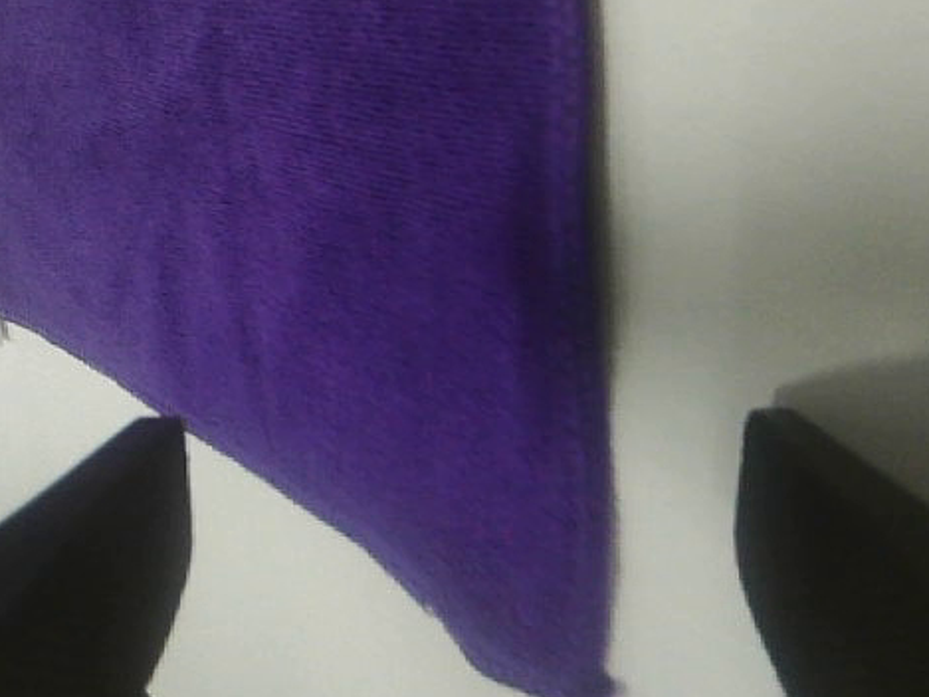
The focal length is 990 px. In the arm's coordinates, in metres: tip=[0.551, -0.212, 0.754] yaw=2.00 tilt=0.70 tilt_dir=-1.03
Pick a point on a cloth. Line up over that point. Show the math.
Cloth: pixel (224, 58)
Spot straight below the gripper: (573, 397)
Offset right in the image: about -0.085 m
Offset up in the image: about 0.031 m
Image right, in the arm's axes = (cos(yaw), sin(yaw)) = (cos(2.00), sin(2.00)) = (-0.416, 0.909)
Image up, in the arm's axes = (-sin(yaw), cos(yaw)) = (-0.909, -0.416)
Move = offset right * image right + offset up * image up = -0.085 * (-0.416, 0.909) + 0.031 * (-0.909, -0.416) = (0.007, -0.090) m
New position = tip + move = (0.551, -0.212) + (0.007, -0.090) = (0.558, -0.302) m
Length of the move = sqrt(0.007^2 + (-0.090)^2) = 0.090 m
Lined up already (within 0.02 m)? 0.090 >= 0.02, so no
